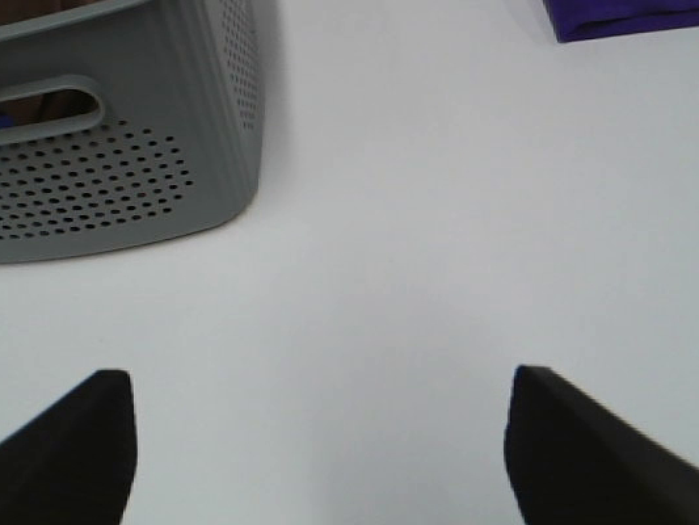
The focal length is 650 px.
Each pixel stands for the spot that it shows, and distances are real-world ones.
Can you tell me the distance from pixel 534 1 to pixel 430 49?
4.12 inches

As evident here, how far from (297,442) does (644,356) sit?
0.203 metres

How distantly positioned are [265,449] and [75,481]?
0.285 m

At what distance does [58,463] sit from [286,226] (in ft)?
1.224

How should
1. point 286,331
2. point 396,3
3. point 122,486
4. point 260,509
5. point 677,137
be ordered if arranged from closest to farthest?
point 122,486, point 260,509, point 286,331, point 677,137, point 396,3

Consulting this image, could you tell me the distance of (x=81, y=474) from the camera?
0.095 meters

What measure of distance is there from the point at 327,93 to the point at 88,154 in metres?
0.222

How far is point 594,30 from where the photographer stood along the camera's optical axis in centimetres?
53.7

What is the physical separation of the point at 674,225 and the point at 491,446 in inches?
7.61

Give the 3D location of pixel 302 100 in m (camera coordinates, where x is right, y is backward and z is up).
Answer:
(-0.039, -0.528, 0.133)

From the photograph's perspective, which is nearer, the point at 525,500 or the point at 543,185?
the point at 525,500

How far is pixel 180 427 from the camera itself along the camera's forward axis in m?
0.380

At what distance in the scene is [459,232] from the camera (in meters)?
0.439

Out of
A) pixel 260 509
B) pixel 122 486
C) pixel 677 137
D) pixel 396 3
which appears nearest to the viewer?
pixel 122 486

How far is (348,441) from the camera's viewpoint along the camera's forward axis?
0.366 m

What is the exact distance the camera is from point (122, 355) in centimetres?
41.1

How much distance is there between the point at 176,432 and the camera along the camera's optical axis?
379mm

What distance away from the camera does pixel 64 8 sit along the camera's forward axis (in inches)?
17.79

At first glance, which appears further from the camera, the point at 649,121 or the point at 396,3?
the point at 396,3

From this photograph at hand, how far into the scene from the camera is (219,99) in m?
0.378

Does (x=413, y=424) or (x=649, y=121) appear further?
(x=649, y=121)

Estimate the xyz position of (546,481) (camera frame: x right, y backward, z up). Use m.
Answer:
(0.031, -0.107, -0.035)

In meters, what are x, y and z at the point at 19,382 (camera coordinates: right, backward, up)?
(-0.209, -0.407, -0.076)
